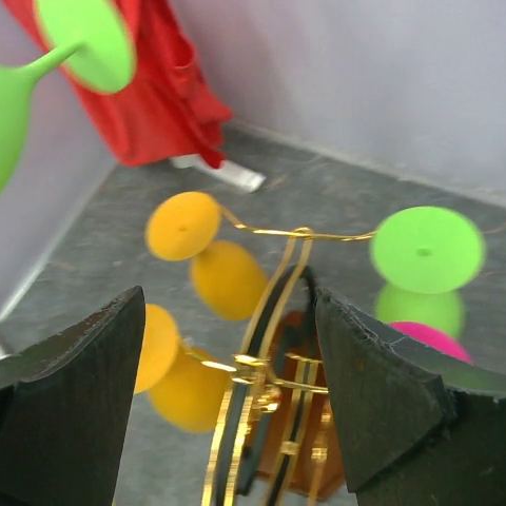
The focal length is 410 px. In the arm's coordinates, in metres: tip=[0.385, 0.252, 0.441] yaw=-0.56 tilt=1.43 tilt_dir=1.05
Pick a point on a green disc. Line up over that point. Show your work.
Green disc: at (427, 250)
Going straight down, the gripper lands at: (329, 439)
Error right in the picture ≈ 0.108 m
Error up in the picture ≈ 0.099 m
Picture right, in the arm's axes = (cos(yaw), sin(yaw)) = (cos(-0.56), sin(-0.56)) = (0.847, -0.531)
Picture up, in the arm's axes = (-sin(yaw), cos(yaw)) = (0.531, 0.847)
Move = error right · picture right + error up · picture up = 0.108 · (0.847, -0.531) + 0.099 · (0.531, 0.847) = (0.144, 0.027) m
Goal = tip + move = (0.385, 0.252) + (0.144, 0.027) = (0.529, 0.279) m
Length of the move = √(0.144² + 0.027²) = 0.147 m
Lined up before the move (within 0.02 m)? 0.147 ≥ 0.02, so no
